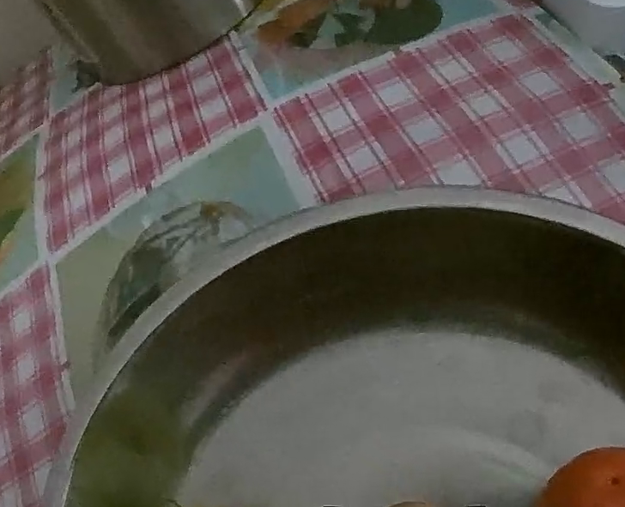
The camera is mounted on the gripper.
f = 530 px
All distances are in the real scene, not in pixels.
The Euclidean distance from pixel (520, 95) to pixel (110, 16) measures 20.8 cm.
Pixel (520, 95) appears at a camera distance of 19.3 cm.
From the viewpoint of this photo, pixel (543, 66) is 19.8 cm away.
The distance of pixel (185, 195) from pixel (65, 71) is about 20.5 cm.
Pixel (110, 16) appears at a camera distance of 25.0 cm.
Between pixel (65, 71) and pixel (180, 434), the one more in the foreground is pixel (180, 434).
